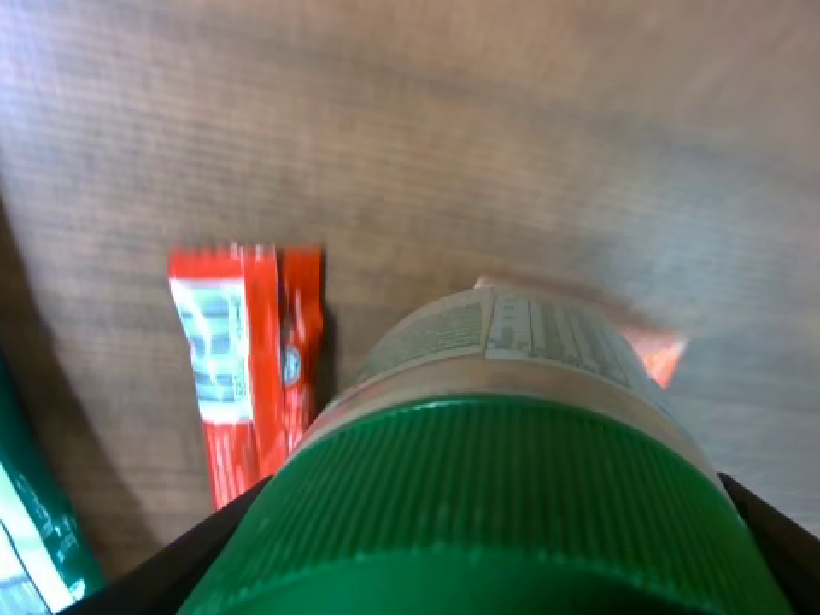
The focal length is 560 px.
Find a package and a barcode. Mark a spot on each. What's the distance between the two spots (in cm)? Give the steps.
Package: at (245, 287), depth ≈ 13.2 cm
Barcode: at (210, 301), depth ≈ 13.1 cm
Gap across the image ≈ 0.8 cm
Depth gap = 13.2 − 13.1 = 0.1 cm
Straight-line distance = √(gap across the image² + depth gap²) = √(0.8² + 0.1²) = 0.8 cm
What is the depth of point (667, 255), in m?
0.16
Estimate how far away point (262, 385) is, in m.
0.14
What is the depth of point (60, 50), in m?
0.11
